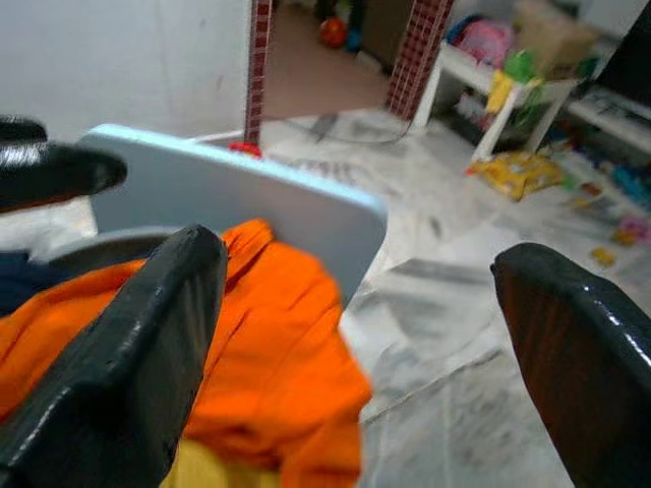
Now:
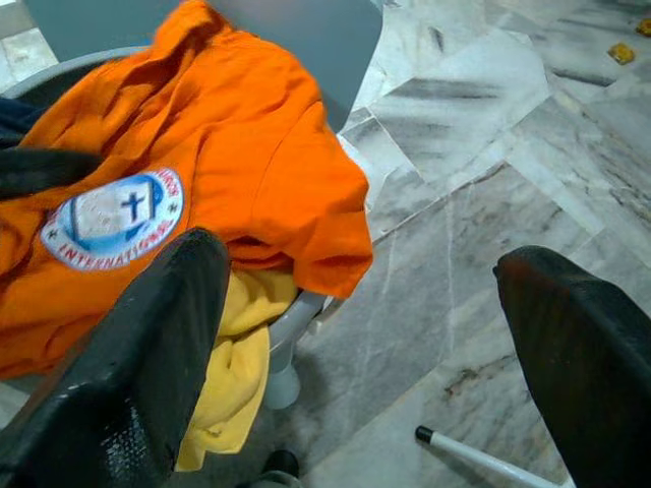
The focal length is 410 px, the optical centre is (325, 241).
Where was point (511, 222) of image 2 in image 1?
[510, 414]
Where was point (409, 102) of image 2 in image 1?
[408, 280]
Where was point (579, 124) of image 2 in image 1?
hidden
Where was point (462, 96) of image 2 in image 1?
[458, 279]
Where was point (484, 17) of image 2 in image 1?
[476, 214]
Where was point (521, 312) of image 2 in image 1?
on the gripper
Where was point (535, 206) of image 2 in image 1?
hidden
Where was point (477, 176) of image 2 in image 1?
[473, 360]
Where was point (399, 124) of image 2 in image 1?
[398, 300]
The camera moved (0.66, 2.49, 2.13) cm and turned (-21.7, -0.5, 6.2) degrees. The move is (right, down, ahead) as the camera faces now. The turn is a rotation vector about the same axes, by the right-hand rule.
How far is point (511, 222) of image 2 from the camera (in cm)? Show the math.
In image 1: (510, 414)
Lens distortion: small
Without the rotation = (510, 414) rotated by (21.7, 0.5, -6.2) degrees = (509, 231)
Disparity in y = 231 - 222 = 9 px, too small to triangulate
Estimated depth ~ 104.7 cm
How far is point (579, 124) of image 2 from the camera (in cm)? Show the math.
In image 1: hidden, so can't triangulate
Estimated depth ~ 122.5 cm
